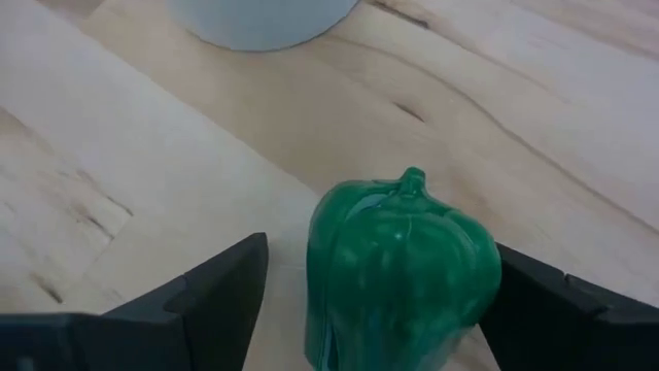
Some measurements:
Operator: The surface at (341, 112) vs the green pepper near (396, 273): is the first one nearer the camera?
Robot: Nope.
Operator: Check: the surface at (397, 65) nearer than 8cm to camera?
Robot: Nope.
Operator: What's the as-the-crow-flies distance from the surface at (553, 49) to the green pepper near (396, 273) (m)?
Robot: Approx. 0.108m.
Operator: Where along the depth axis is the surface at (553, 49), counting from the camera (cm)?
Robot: Approx. 12.1cm.
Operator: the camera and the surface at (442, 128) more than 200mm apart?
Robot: Nope.
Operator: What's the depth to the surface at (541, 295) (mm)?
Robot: Approx. 68mm.
